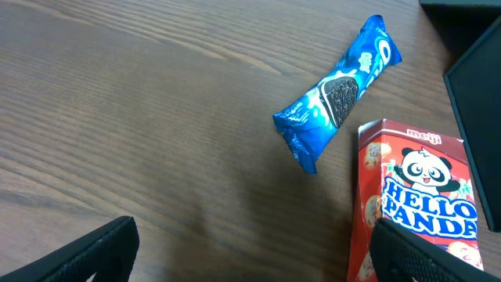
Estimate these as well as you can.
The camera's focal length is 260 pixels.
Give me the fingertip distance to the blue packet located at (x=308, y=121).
Approximately 0.109 meters.
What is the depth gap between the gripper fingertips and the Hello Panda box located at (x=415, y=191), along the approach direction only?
0.057 meters.
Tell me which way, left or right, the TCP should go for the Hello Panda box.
Right, I think.
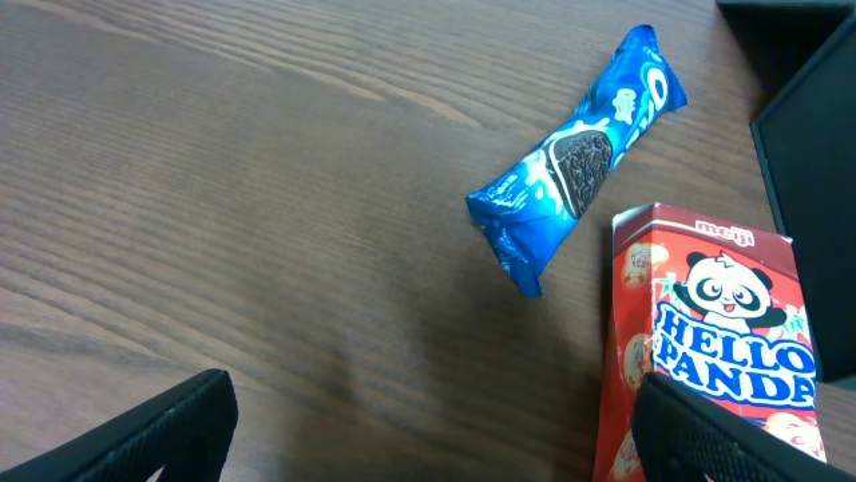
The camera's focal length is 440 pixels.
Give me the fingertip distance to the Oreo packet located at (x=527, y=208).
Approximately 0.109 meters.
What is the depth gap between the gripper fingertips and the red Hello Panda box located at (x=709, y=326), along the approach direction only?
0.057 meters.
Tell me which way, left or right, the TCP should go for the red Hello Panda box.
Right, I think.
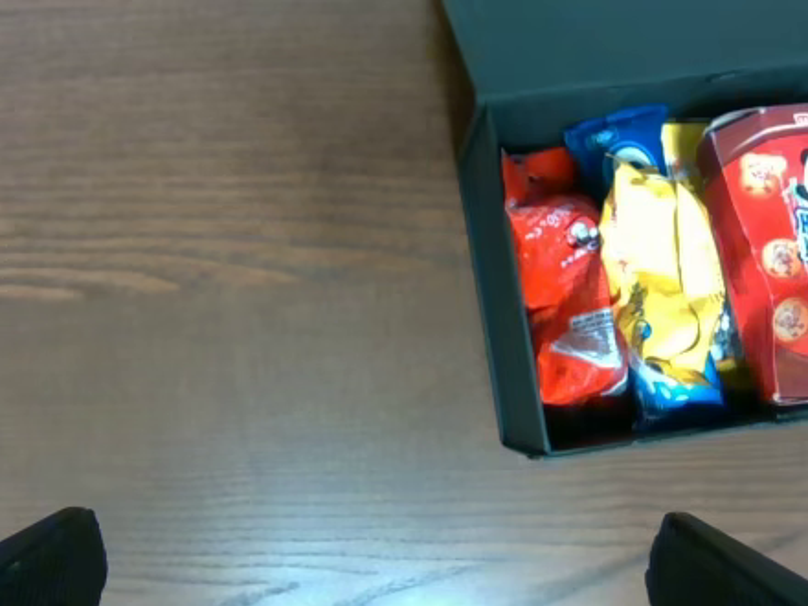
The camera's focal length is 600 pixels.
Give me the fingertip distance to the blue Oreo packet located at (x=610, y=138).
Approximately 0.299 meters.
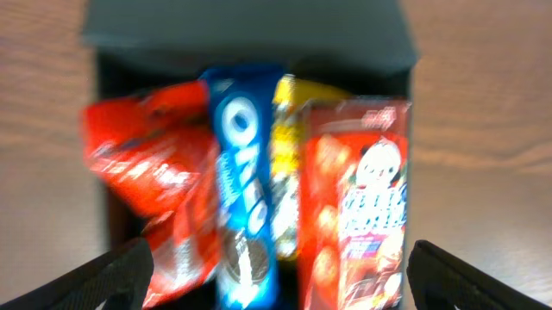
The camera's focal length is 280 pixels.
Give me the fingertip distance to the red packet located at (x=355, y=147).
Approximately 0.091 meters.
